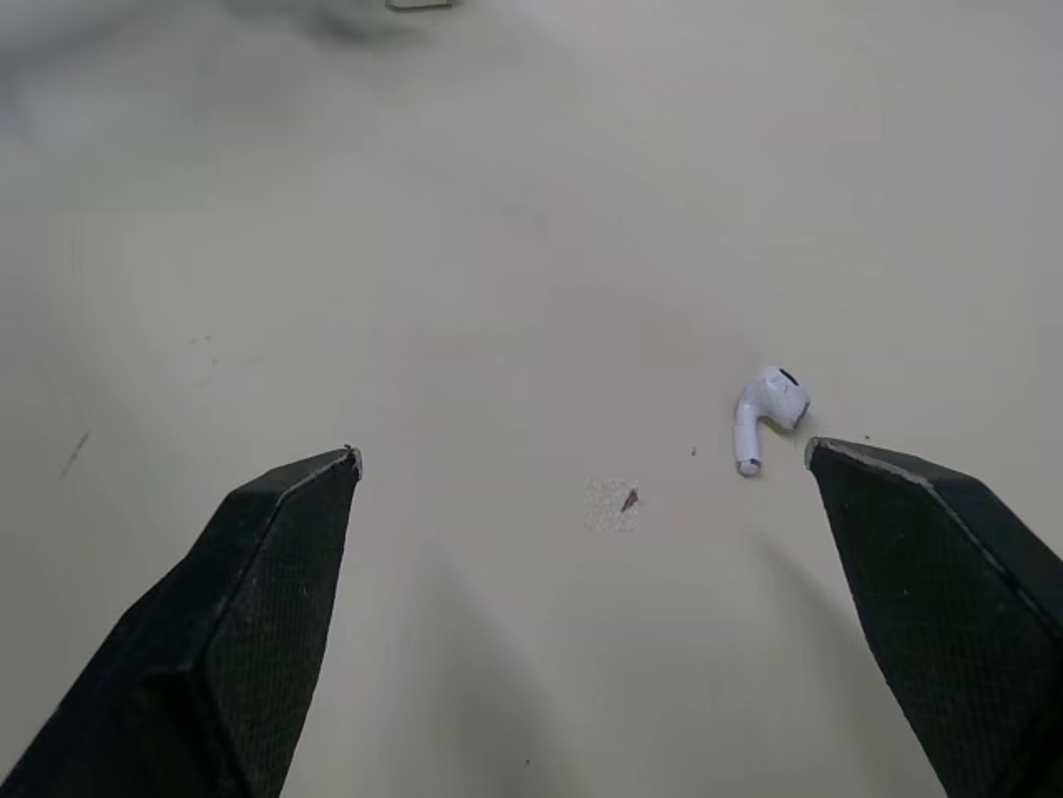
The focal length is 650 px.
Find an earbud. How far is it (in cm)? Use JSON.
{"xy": [773, 394], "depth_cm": 17.3}
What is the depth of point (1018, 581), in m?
0.061
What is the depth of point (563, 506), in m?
0.167
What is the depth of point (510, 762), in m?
0.128
